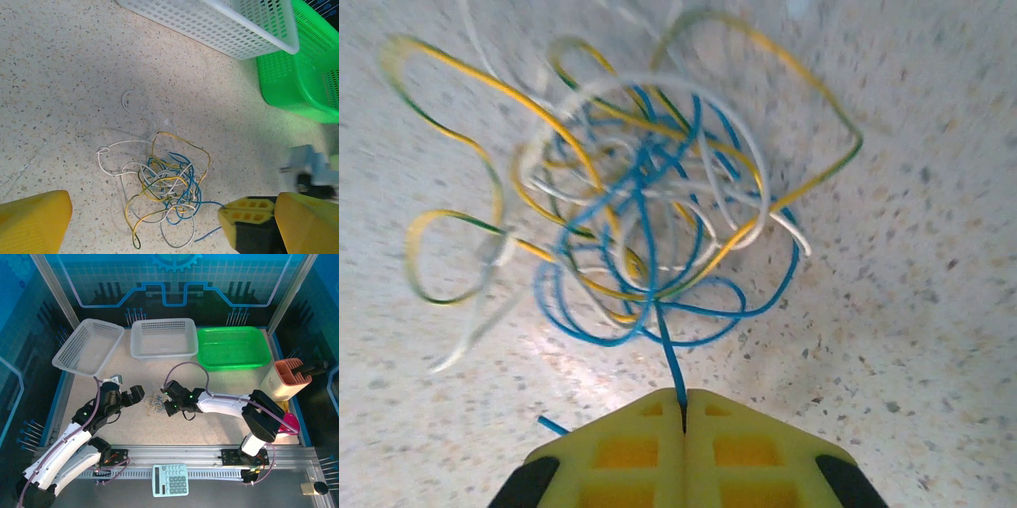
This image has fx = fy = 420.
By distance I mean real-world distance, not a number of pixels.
Q: how far the spot at (461, 146) from the spot at (343, 309)
Use a full sentence.
A: The spot at (461, 146) and the spot at (343, 309) are 8.7 cm apart.
Q: Work out whether the spot at (343, 309) or the spot at (618, 454) is the more distant one. Use a full sentence.
A: Of the spot at (343, 309) and the spot at (618, 454), the more remote from the camera is the spot at (343, 309).
Q: Camera distance of the spot at (575, 216)? Use a full sentence.
A: The z-distance from the camera to the spot at (575, 216) is 15.4 cm.
